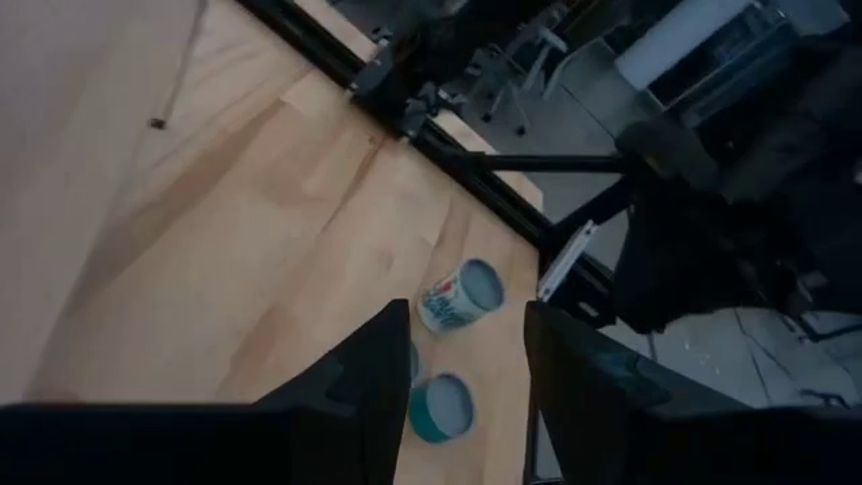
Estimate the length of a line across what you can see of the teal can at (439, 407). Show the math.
Real size ≈ 6.0 cm
Edges: (430, 379), (450, 439)
Size in the image = √((450 − 430)² + (439 − 379)²) = 63 px
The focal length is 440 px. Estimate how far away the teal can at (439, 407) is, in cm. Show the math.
Distance from the camera = focal length × real size / size in the image = 440 × 6.0 / 63 = 41.9 cm
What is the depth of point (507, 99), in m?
3.40
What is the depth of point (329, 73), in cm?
66.2
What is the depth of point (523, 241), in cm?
77.5
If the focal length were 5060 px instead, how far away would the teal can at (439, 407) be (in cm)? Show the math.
Distance from the camera = focal length × real size / size in the image = 5060 × 6.0 / 63 = 481.9 cm
